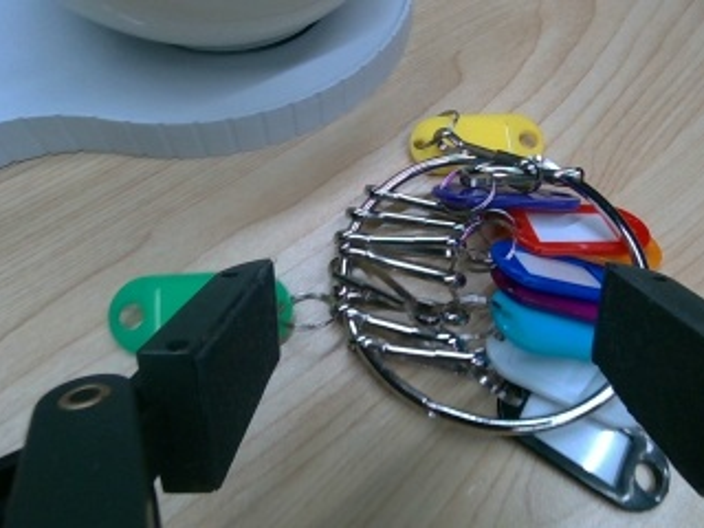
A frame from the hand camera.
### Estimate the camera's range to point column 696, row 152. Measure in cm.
16.9

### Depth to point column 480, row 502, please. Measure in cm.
11.6

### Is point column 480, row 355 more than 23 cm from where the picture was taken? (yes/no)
No

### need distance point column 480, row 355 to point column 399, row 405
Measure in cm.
2.6

